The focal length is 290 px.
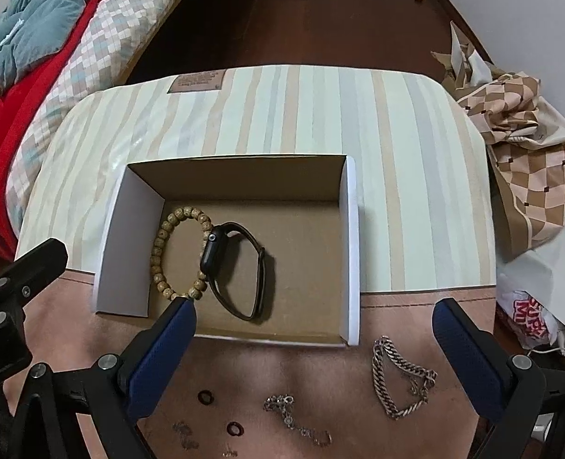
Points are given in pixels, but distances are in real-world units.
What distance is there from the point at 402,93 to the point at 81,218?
15.56 inches

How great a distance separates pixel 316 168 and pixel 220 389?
0.193 m

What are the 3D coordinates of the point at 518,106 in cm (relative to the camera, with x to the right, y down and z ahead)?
(49.4, -26.2, 41.3)

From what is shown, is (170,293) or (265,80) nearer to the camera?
(170,293)

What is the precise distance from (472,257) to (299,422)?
0.205 m

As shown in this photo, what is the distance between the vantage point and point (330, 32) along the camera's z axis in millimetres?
989

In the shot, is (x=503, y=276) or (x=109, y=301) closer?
(x=109, y=301)

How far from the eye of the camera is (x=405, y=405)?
7.30 inches

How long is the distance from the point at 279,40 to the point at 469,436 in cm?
129.1

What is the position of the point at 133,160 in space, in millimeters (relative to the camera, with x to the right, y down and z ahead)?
(-174, -77, 294)

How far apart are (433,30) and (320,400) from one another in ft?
4.710

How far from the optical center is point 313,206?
0.247m

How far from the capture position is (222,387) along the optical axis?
0.690 feet

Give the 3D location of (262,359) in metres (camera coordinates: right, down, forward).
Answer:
(-0.018, 0.104, 0.215)

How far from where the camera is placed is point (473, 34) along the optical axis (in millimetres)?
813

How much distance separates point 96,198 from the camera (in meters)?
0.286

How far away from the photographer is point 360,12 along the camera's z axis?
1024 mm

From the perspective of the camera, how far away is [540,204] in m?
0.424

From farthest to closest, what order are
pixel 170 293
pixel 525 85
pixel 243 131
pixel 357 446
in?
pixel 525 85 > pixel 243 131 > pixel 170 293 > pixel 357 446

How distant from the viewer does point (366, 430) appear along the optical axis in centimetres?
18.3

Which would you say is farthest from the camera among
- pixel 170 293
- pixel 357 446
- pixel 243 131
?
pixel 243 131

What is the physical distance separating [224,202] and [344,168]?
0.120 meters

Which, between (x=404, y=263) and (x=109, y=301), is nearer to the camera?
(x=109, y=301)
